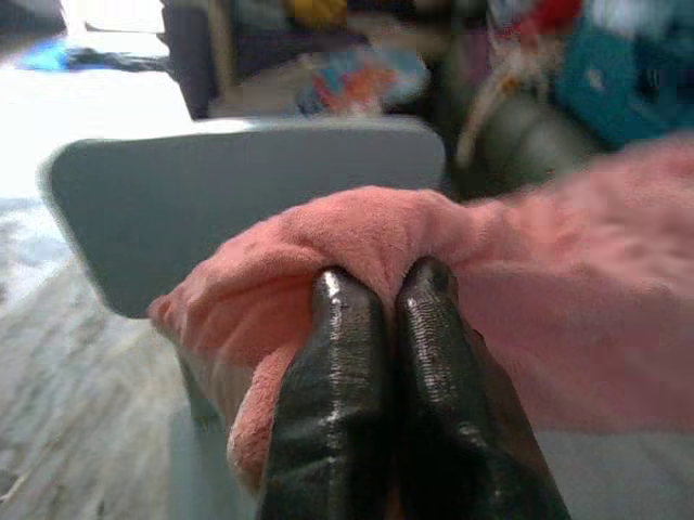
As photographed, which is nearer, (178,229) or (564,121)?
(178,229)

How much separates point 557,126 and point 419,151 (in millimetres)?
647

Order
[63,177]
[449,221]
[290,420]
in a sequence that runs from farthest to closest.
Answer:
1. [63,177]
2. [449,221]
3. [290,420]

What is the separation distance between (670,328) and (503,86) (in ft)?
3.552

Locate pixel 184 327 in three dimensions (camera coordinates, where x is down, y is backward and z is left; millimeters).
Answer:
(19, -129, 50)

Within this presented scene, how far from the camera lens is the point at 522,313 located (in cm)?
11.5

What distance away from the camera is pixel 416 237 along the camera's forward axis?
0.312 feet

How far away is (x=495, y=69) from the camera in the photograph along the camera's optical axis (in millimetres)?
1114

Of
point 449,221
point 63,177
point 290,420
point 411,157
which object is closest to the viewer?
point 290,420

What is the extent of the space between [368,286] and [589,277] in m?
0.069

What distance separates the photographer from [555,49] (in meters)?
1.040

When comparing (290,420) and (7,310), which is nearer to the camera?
(290,420)

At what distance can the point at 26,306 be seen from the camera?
96.1cm

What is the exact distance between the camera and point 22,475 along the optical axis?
2.423 feet

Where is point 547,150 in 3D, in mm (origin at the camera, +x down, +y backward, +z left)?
(-228, -902, -388)

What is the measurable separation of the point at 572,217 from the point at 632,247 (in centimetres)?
3.0

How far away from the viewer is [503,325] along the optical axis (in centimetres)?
11.5

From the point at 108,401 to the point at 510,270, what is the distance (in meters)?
0.919

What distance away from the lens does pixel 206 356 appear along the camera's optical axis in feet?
0.402

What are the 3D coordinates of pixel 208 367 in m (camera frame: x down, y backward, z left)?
(0.029, -0.122, 0.041)

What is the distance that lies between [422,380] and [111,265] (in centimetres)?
39.6

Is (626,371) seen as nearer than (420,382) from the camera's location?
No

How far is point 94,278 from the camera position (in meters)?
0.391
